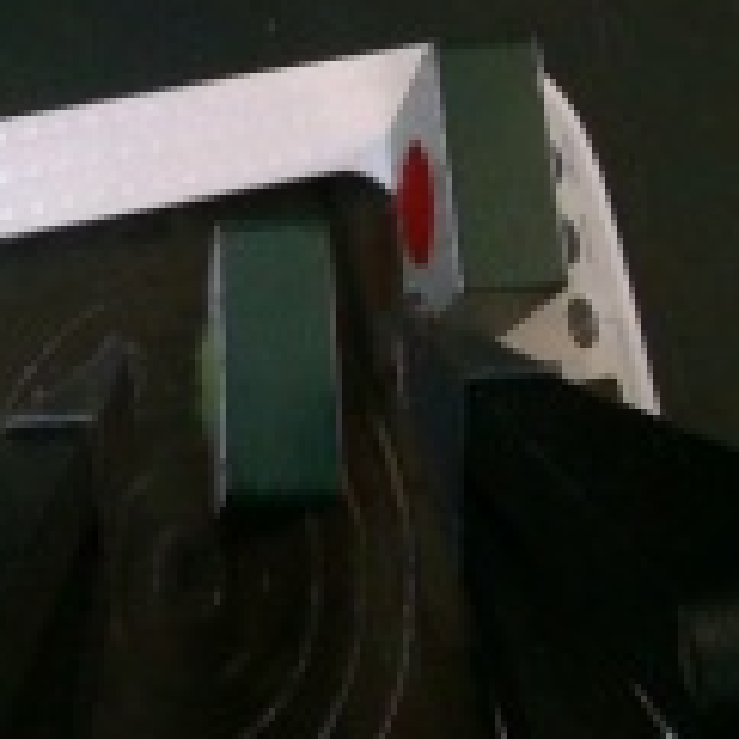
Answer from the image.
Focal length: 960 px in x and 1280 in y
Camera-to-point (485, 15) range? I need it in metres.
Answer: Approx. 0.244 m
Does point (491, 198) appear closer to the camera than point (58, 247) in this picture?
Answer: Yep
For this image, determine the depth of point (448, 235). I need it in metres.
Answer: Approx. 0.171 m
